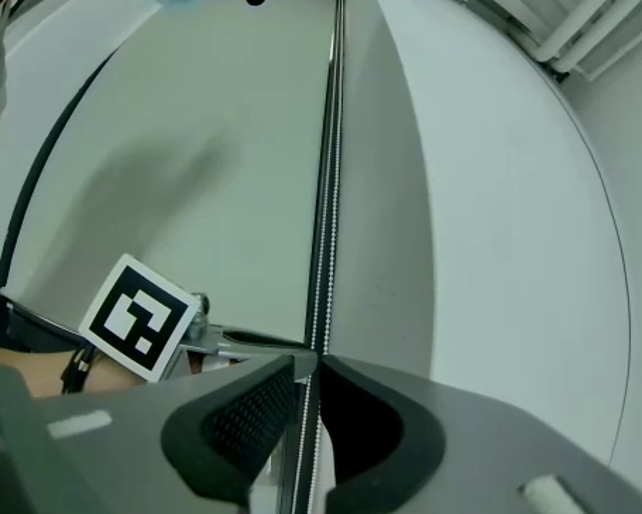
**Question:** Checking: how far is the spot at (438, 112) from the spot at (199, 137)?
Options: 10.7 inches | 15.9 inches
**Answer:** 15.9 inches

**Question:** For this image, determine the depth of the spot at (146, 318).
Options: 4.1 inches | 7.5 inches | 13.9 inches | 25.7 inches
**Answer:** 4.1 inches

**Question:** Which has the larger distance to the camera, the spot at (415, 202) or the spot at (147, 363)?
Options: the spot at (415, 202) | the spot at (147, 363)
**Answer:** the spot at (415, 202)

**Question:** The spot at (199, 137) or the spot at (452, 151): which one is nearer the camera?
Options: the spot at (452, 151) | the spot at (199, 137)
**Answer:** the spot at (452, 151)

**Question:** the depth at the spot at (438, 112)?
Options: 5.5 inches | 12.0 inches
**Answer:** 5.5 inches

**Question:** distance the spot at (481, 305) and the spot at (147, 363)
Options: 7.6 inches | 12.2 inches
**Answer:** 7.6 inches

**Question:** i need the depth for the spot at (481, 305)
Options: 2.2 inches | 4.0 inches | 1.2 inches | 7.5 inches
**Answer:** 4.0 inches

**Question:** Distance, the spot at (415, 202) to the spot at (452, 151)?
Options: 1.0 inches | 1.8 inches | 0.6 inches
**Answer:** 1.8 inches

